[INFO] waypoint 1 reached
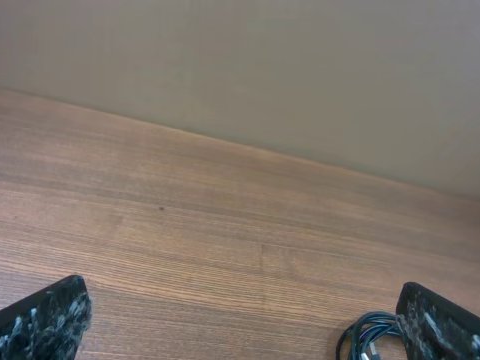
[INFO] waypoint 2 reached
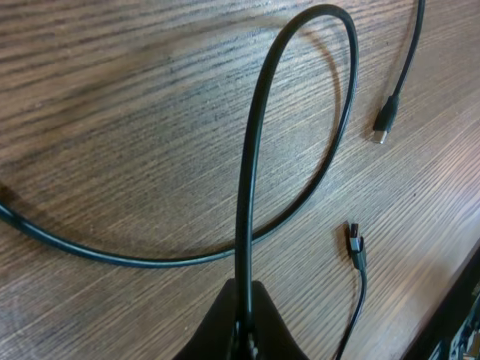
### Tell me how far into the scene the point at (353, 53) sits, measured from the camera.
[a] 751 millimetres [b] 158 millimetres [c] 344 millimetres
[b] 158 millimetres

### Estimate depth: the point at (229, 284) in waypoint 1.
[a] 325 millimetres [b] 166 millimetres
[a] 325 millimetres

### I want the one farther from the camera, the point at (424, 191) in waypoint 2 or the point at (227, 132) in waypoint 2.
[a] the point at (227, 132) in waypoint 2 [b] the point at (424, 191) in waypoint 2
[b] the point at (424, 191) in waypoint 2

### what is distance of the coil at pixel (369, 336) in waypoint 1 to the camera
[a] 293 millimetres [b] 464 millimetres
[a] 293 millimetres

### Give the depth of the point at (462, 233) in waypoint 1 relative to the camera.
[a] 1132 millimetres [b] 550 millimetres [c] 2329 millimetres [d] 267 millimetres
[b] 550 millimetres

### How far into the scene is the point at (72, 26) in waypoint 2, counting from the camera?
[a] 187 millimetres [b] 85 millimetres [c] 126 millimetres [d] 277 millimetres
[b] 85 millimetres

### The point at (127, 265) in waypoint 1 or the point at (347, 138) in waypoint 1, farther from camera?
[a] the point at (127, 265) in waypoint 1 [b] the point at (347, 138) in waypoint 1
[b] the point at (347, 138) in waypoint 1

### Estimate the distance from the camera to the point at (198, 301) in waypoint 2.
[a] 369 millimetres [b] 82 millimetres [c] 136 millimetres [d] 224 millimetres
[c] 136 millimetres

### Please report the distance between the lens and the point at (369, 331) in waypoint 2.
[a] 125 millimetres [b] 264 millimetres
[b] 264 millimetres

